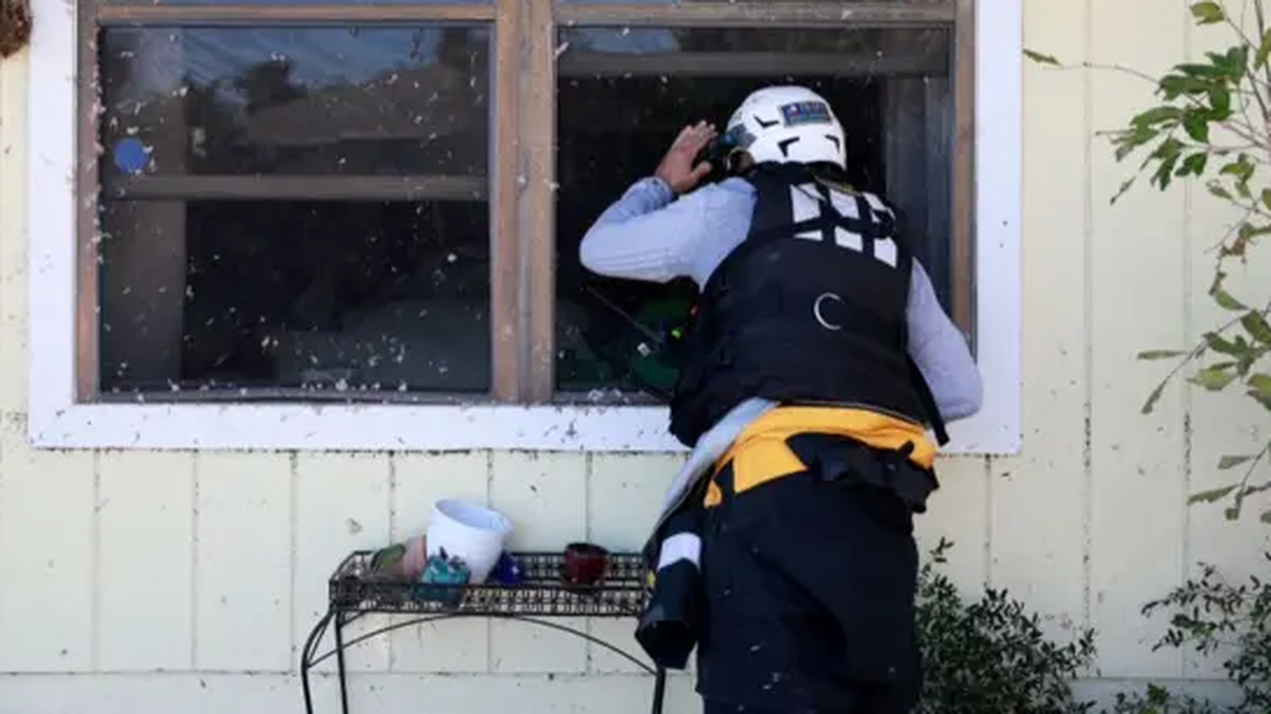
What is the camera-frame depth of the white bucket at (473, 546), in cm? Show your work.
Edges: (430, 511), (502, 552)
Actual size parallel to the image plane ≈ 19.0 cm
Size in pixels = sqrt((502 - 430)^2 + (552 - 511)^2) = 83 px
Focal length ≈ 1500 px
Depth = focal length * actual size / size in pixels = 1500 * 19.0 / 83 = 343.4 cm
